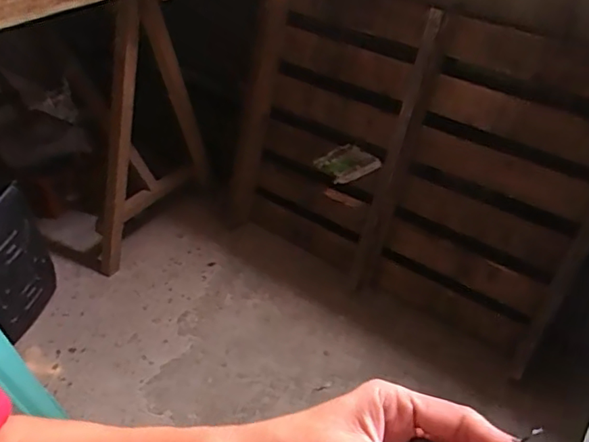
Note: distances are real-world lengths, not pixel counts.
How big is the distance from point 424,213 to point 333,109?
0.373 m

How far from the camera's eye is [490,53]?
3.890 feet

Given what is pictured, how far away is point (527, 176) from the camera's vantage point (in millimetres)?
1224

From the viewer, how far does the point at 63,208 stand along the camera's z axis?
1.687 meters

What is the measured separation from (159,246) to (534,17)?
1184 mm

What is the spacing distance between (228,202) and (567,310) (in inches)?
40.47

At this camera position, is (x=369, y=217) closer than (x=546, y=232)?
No

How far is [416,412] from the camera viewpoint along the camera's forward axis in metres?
0.226

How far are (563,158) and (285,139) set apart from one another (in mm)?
755

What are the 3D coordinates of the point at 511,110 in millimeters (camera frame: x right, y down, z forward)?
(490, -243, 1218)

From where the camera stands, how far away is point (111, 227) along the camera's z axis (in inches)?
56.61

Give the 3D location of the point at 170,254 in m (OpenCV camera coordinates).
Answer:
(-0.382, 0.108, 1.632)

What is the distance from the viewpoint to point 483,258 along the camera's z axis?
132.7 centimetres

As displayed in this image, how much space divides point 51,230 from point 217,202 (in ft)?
1.662

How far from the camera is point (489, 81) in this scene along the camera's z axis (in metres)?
1.219

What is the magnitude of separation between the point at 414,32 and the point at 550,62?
313 millimetres

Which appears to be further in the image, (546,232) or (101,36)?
(101,36)

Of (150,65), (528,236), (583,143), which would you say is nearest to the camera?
(583,143)

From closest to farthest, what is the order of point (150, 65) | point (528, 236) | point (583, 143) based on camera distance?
point (583, 143), point (528, 236), point (150, 65)

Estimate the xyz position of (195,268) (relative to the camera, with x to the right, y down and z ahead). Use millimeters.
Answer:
(-296, 146, 1567)

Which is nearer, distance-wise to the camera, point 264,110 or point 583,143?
point 583,143

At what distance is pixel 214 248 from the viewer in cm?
163.8

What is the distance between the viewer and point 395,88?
135.3 centimetres
